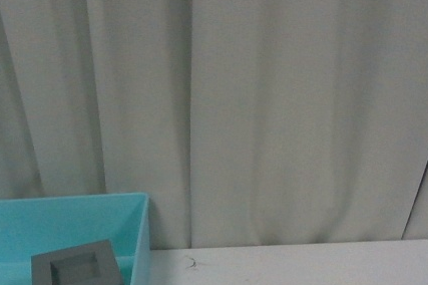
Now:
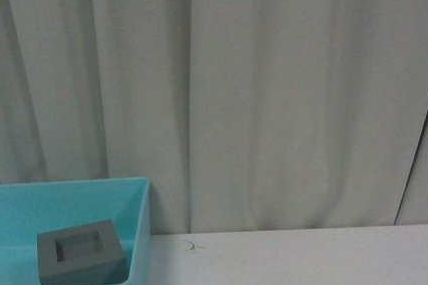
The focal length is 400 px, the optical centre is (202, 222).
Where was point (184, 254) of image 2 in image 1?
[185, 271]
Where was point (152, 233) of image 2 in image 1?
[152, 250]
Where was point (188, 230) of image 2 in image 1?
[189, 245]
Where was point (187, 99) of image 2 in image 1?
[189, 112]
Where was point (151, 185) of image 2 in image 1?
[151, 199]
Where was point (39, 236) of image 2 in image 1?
[33, 258]
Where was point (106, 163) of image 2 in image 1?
[104, 176]
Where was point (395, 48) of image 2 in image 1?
[408, 60]
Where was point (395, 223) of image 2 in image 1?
[403, 237]
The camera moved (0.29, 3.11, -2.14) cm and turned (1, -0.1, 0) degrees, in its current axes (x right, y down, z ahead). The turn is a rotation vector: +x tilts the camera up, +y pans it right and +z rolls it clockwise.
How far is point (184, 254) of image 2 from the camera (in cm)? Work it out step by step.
Match in image 1: (185, 271)
Lens distortion: small
Without the rotation = (185, 271) rotated by (-1, 0.1, 0) degrees = (186, 278)
Shift in y = 278 - 254 = 24 px
Pixels from centre = 278 - 222 = 56 px
Depth = (focal length * move down - pixels from centre * move ahead) / shift = (400 * 3.11 - 56 * (-2.14)) / 24 = (1244 - (-119.84)) / 24 = 1363.84 / 24 = 56.8 cm
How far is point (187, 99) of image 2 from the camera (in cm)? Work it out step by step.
Match in image 1: (189, 112)
Lens distortion: small
Without the rotation = (189, 112) rotated by (-1, 0.1, 0) degrees = (190, 119)
Shift in y = 119 - 99 = 20 px
Pixels from centre = 119 - 222 = -103 px
Depth = (focal length * move down - pixels from centre * move ahead) / shift = (400 * 3.11 - (-103) * (-2.14)) / 20 = (1244 - 220.42) / 20 = 1023.58 / 20 = 51.2 cm
